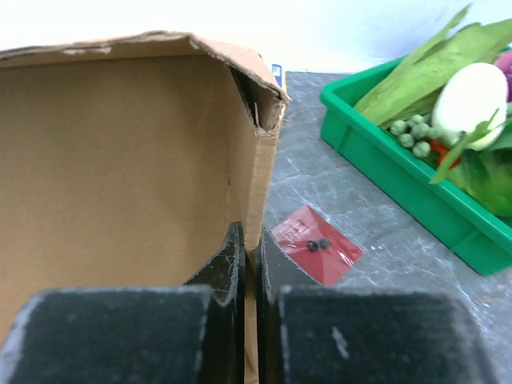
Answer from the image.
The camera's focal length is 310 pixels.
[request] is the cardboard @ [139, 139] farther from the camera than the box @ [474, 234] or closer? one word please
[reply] closer
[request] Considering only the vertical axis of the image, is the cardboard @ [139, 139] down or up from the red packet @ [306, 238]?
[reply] up
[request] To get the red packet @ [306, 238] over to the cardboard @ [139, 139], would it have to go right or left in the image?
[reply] left
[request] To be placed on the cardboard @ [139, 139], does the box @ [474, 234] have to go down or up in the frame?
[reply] up
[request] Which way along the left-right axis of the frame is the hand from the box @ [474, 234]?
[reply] left
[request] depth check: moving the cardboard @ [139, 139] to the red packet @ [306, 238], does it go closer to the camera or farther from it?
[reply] farther
